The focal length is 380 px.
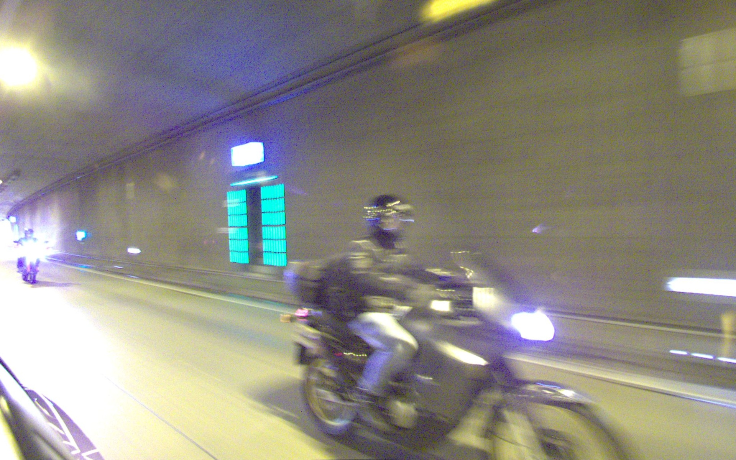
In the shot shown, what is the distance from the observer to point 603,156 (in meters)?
5.34

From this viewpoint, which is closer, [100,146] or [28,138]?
[28,138]

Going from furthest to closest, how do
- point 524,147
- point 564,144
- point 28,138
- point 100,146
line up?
1. point 100,146
2. point 28,138
3. point 524,147
4. point 564,144

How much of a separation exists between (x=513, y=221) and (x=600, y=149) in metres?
1.56

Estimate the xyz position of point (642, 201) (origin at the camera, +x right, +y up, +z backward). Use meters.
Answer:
(3.70, 0.35, -5.05)

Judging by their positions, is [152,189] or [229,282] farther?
[152,189]

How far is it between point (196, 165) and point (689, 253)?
13074 millimetres

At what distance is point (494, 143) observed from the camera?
20.6ft

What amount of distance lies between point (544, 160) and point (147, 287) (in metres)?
10.2

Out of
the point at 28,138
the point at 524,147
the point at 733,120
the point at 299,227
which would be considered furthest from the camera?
the point at 28,138

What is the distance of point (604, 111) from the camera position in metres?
5.28

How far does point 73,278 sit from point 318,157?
10134 mm

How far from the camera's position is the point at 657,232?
16.4 ft

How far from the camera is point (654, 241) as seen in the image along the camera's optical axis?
16.5 ft

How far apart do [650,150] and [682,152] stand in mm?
326

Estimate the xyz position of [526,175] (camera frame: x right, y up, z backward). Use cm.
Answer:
(260, 82, -606)

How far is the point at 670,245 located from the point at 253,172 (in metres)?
9.34

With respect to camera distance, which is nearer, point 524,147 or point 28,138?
point 524,147

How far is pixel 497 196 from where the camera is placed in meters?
6.36

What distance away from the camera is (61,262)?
2059 cm

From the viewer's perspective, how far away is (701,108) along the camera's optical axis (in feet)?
15.3

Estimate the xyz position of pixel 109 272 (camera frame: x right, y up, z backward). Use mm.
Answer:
(-9718, -1640, -14679)

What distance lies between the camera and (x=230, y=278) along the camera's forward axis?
11.0 m
